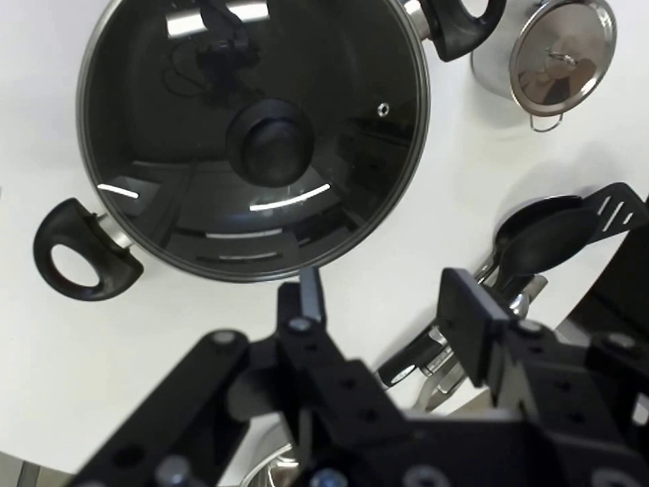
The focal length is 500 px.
camera to the handle at pixel column 84, row 226 distance pls Answer: 35.2cm.
Which object has the greater depth, pixel column 207, row 433 or pixel column 17, row 139? Answer: Pixel column 17, row 139.
Check which of pixel column 412, row 251 and pixel column 117, row 275 is farther from the camera. Answer: Pixel column 412, row 251.
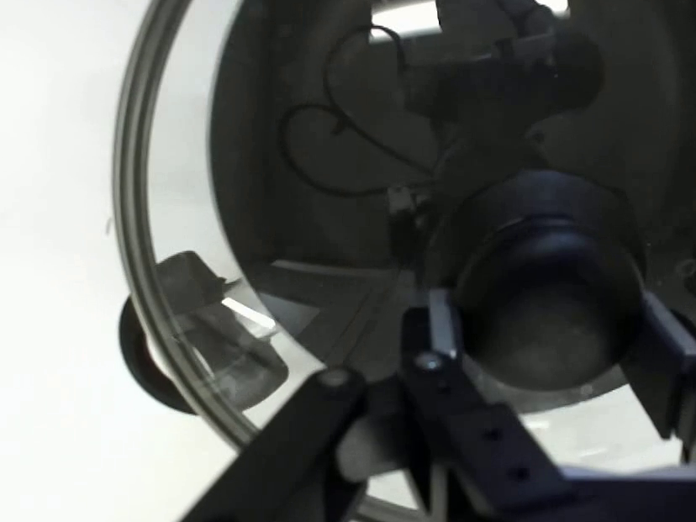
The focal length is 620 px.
camera to the round black knob at pixel column 553, row 294 distance pls Answer: 14.5cm.
Which object has the greater depth, pixel column 568, row 443 or pixel column 444, row 445? Answer: Pixel column 568, row 443.
Check which of pixel column 192, row 191 and pixel column 477, row 447 is farther from the camera. Answer: Pixel column 192, row 191.
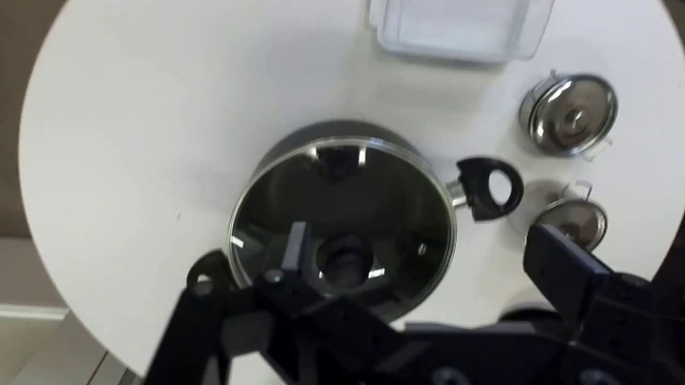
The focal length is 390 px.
camera to pixel column 538, row 38 distance pls Answer: 43.0cm.
Which object has the greater depth, pixel column 192, row 261 or pixel column 243, row 98? Answer: Pixel column 192, row 261.
Check which of pixel column 33, row 145 and pixel column 417, row 191 is farther from the camera. Answer: Pixel column 33, row 145.
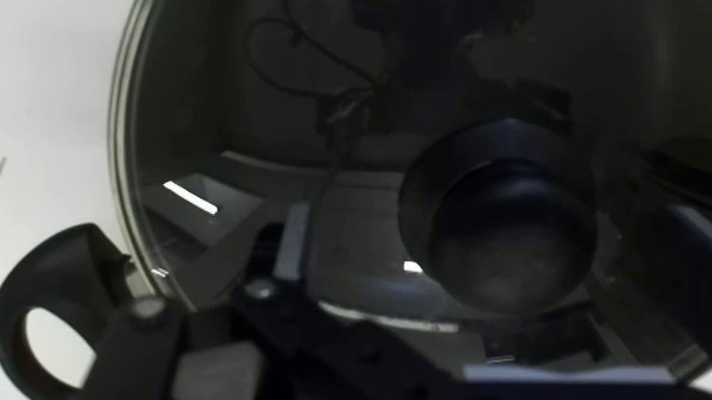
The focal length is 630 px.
camera to pixel column 29, row 231 distance pls Answer: 35.5cm.
Which object has the greater depth, pixel column 219, row 371 or pixel column 68, row 51? Answer: Pixel column 68, row 51.
Check which of pixel column 80, row 245 and pixel column 328, row 351 is farther from the camera. Answer: Pixel column 80, row 245.
